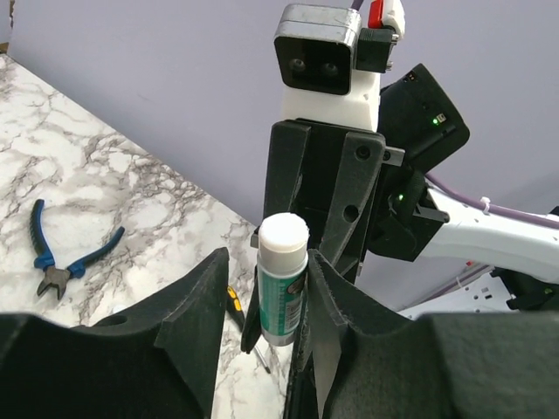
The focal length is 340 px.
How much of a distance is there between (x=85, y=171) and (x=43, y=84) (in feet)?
0.71

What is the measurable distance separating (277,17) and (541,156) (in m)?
0.53

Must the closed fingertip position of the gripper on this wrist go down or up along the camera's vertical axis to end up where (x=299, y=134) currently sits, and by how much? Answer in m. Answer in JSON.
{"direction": "up", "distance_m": 0.063}

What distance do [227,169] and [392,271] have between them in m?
0.46

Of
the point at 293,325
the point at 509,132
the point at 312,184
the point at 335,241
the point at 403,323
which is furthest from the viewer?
the point at 509,132

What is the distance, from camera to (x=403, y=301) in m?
0.87

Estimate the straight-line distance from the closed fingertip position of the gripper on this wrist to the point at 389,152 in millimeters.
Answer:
100

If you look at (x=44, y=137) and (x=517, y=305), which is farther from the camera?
(x=44, y=137)

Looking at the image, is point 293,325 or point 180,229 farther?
point 180,229

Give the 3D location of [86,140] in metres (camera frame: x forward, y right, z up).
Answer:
(0.611, -0.353, 0.131)

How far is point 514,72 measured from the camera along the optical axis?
1.786 ft

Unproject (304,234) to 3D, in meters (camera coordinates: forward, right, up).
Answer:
(0.121, 0.008, -0.007)

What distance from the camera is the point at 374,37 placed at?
17.2cm

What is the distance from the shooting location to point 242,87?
629mm

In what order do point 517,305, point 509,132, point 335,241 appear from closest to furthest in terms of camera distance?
point 335,241, point 517,305, point 509,132

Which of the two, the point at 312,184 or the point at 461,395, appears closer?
the point at 461,395

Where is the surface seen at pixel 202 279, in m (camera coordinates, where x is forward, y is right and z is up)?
(0.105, -0.025, -0.020)

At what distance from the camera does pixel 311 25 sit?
170 millimetres

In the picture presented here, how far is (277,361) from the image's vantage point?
22.34 inches

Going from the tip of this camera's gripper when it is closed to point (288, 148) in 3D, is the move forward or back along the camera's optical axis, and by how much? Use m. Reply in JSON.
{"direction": "forward", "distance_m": 0.044}

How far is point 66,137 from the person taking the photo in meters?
0.59

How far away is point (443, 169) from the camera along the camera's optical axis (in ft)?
2.14

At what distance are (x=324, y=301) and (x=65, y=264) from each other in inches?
18.76

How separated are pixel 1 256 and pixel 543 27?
807 mm

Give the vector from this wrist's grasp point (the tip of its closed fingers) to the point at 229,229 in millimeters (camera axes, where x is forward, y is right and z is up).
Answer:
(551, -102, -13)

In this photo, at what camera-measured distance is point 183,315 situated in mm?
79

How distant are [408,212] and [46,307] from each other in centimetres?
42.5
